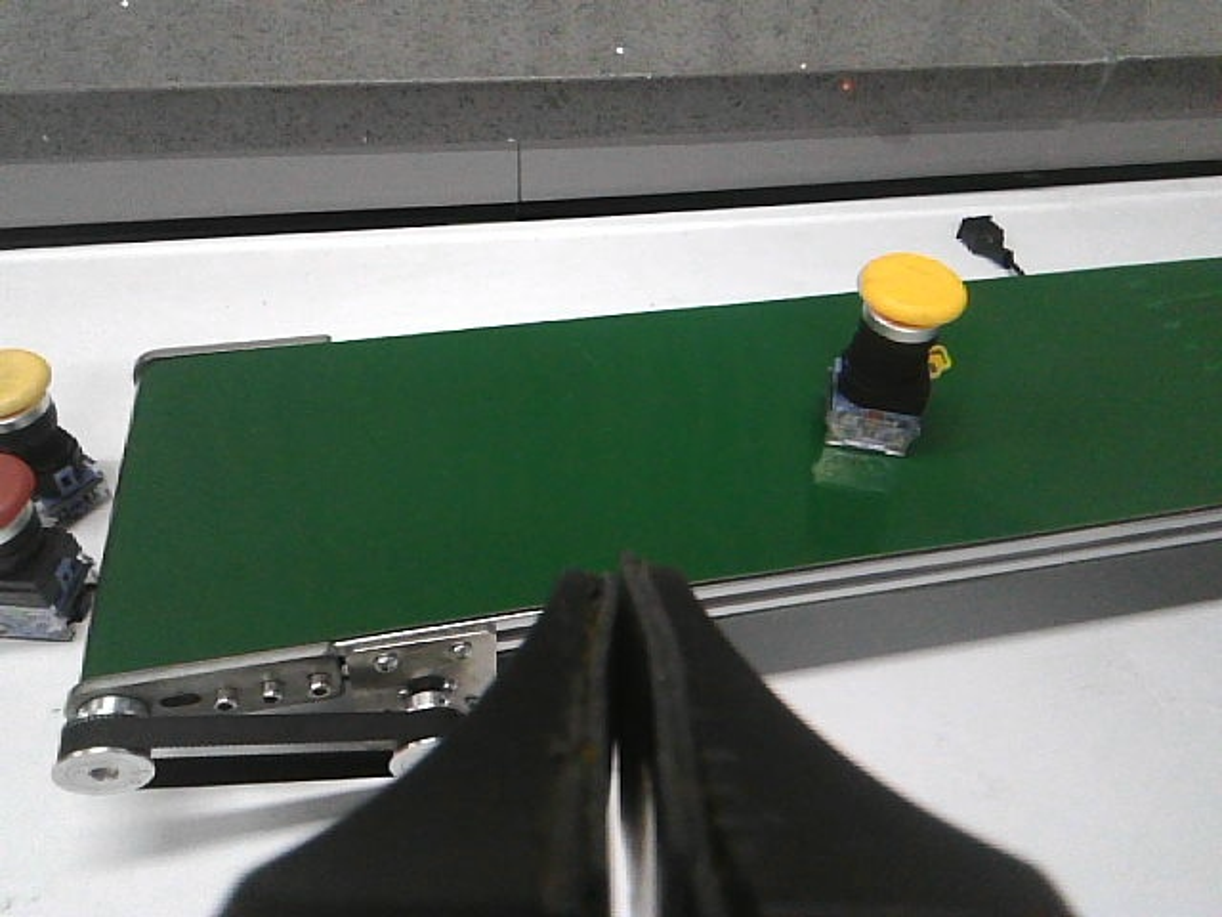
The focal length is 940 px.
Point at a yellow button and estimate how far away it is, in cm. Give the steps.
Position in the image: (913, 291)
Opposite edges: (861, 279), (967, 301)
Apparent size = √((967 − 861)² + (301 − 279)²) = 108 px
Real size ≈ 3.8 cm
Distance from the camera = focal length × real size ÷ apparent size = 940 × 3.8 ÷ 108 = 33.1 cm
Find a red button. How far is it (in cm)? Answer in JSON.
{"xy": [14, 472], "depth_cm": 34.3}
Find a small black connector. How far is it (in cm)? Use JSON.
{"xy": [978, 234], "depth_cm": 61.1}
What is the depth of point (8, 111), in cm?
49.5
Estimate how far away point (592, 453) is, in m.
0.376
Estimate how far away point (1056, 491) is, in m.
0.377
